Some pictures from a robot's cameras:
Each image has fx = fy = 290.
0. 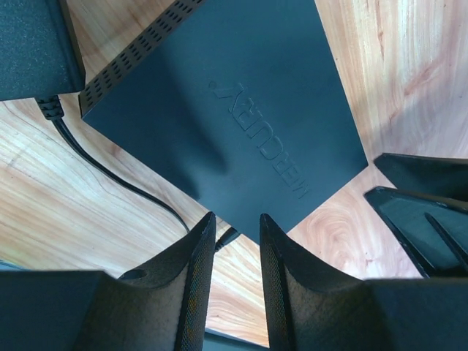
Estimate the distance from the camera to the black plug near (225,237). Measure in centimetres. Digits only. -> 20.0
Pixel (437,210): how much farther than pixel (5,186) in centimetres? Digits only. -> 3.9
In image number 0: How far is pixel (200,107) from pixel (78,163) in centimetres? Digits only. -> 6.8
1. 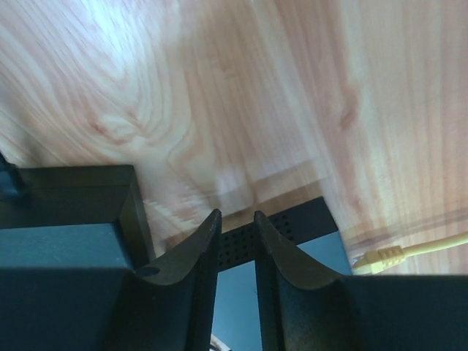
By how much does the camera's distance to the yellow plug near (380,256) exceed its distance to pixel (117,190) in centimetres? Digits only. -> 5.7
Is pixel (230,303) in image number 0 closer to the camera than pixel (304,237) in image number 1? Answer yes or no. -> no
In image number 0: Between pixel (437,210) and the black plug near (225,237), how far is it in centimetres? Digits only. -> 13.3
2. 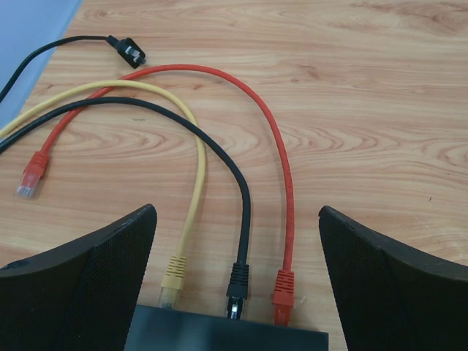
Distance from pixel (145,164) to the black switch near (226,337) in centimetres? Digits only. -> 15.2
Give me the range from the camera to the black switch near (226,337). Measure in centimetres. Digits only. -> 16.0
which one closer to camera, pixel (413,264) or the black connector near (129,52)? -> pixel (413,264)
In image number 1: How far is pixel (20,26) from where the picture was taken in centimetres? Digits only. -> 9.3
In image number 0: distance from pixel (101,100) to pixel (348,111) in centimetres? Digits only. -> 12.8
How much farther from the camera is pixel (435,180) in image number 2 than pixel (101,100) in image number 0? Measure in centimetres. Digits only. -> 12.1
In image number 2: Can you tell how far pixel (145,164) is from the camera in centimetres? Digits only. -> 24.6
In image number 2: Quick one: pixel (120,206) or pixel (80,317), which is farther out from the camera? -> pixel (120,206)
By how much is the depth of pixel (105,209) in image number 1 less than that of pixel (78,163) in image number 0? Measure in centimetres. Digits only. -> 2.9
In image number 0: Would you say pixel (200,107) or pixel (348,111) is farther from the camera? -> pixel (348,111)
